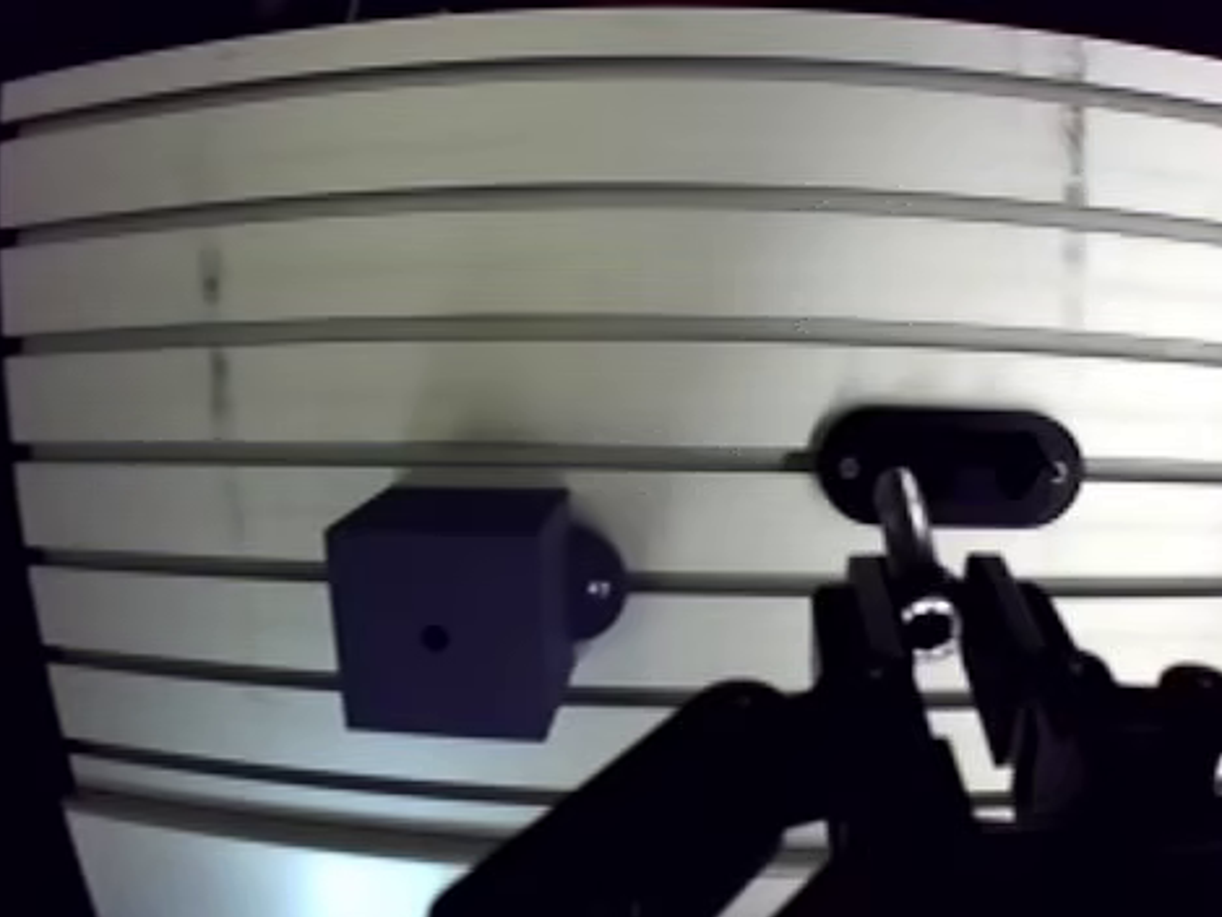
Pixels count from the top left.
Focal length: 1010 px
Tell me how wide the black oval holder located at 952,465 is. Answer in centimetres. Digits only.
4.4
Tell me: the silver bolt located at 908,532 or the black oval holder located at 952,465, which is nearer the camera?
silver bolt
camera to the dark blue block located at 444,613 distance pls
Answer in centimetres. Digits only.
32.2
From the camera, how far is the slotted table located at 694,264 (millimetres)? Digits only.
366
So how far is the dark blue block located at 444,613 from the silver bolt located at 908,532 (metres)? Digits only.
0.189
